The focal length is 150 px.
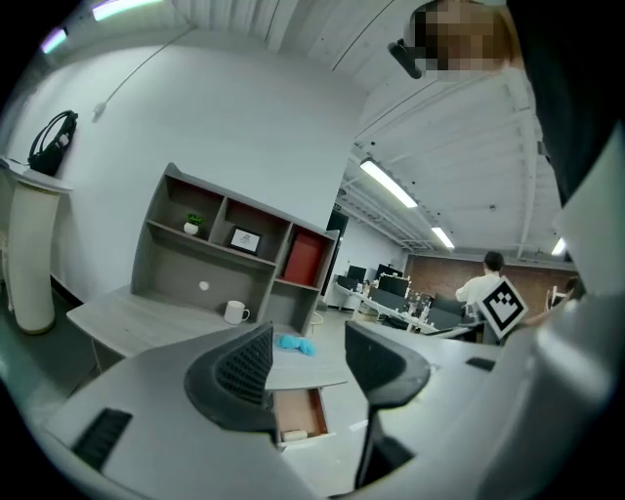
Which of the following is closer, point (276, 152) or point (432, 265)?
point (276, 152)

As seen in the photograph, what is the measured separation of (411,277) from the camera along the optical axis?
4.722m

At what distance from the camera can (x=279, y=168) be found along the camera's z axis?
77.2 centimetres

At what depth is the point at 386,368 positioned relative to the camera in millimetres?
64

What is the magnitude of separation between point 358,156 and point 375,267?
3.634 m

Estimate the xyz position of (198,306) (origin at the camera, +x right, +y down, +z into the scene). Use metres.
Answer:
(-0.593, 0.292, 0.630)

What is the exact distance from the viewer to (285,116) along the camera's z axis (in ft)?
2.484

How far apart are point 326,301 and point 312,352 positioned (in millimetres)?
3691

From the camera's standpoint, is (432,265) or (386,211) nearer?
(386,211)

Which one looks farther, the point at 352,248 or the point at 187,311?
the point at 352,248

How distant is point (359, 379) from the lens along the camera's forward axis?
0.087 meters

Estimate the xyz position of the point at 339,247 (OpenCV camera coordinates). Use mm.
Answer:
(770, -77, 4196)

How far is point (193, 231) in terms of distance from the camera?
1.772 feet

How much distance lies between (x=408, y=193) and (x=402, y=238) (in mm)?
3081

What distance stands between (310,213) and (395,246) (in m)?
5.092

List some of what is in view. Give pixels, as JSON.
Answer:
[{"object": "drawer", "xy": [298, 411]}]

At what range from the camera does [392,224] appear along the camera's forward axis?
395.6 cm

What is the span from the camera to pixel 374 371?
7.4 cm
